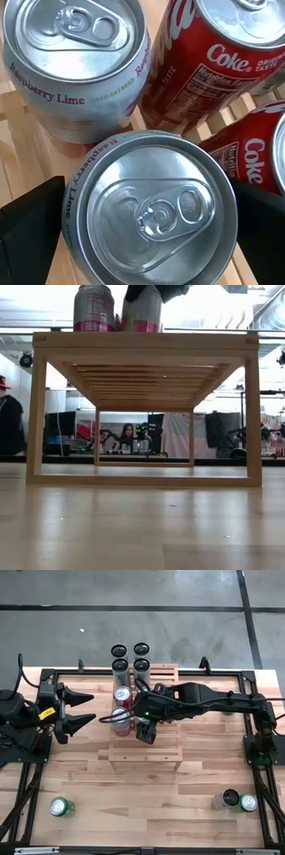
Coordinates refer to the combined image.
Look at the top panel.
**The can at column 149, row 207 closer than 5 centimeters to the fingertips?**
yes

